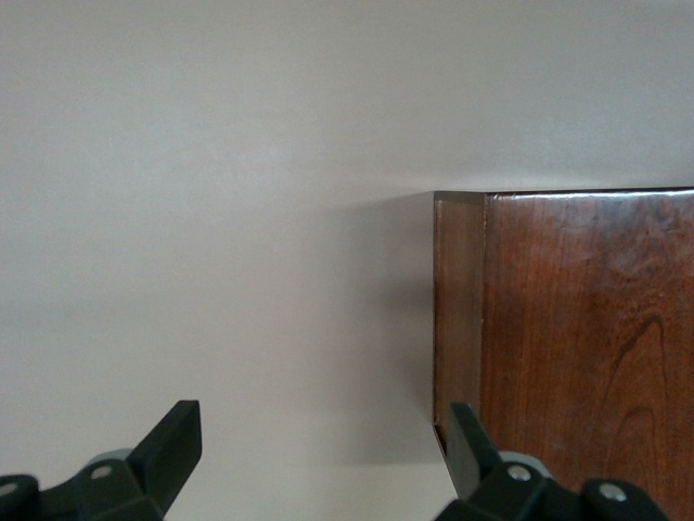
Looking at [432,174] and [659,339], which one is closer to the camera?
[659,339]

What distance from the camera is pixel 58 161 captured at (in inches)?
21.92

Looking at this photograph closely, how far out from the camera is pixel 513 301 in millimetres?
376

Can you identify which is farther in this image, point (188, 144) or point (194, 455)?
point (188, 144)

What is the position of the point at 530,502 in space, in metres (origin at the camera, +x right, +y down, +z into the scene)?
(0.041, 0.054, 0.095)

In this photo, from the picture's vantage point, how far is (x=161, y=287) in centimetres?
58.9

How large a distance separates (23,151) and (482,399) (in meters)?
0.644

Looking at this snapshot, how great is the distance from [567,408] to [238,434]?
457 millimetres

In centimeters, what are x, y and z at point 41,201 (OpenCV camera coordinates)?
(-41.9, -8.7, 56.6)

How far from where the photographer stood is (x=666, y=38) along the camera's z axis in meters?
0.537

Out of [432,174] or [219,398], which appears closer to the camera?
[432,174]

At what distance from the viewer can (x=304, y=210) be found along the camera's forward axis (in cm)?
57.2

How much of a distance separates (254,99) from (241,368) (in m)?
0.374

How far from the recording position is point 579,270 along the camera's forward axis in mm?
372

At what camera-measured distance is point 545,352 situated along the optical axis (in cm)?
38.5

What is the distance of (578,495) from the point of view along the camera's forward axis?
104 mm

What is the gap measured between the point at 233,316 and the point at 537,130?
48.7cm

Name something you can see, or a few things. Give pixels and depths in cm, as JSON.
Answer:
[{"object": "wooden box", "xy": [591, 195], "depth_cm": 36.2}]
